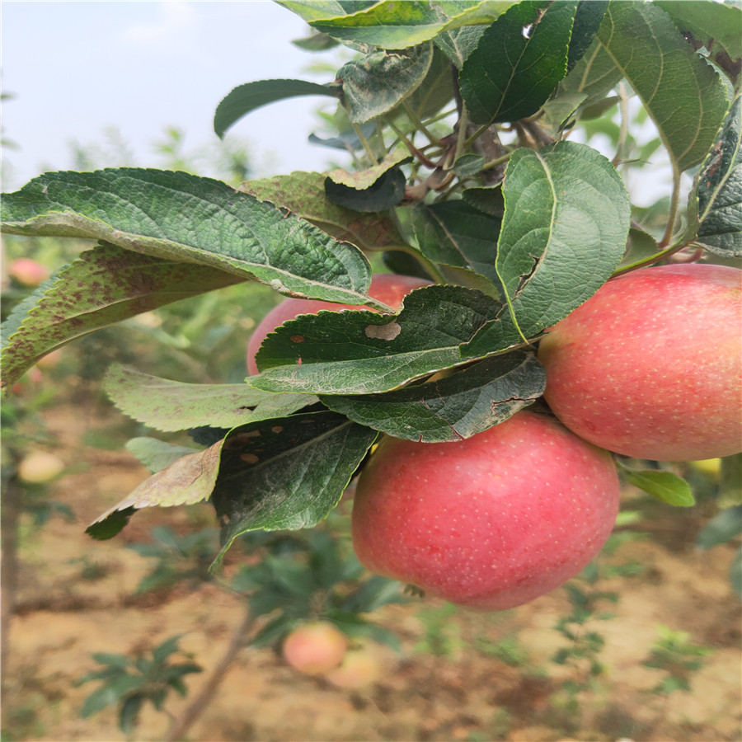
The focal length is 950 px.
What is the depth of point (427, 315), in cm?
24.3
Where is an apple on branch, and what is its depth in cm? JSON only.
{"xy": [487, 510], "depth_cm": 27.0}
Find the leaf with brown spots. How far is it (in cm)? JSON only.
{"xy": [194, 401], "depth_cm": 27.9}
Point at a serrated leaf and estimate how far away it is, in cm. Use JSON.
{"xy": [373, 345], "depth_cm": 24.1}
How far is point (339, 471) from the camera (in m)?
0.254
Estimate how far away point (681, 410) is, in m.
0.255
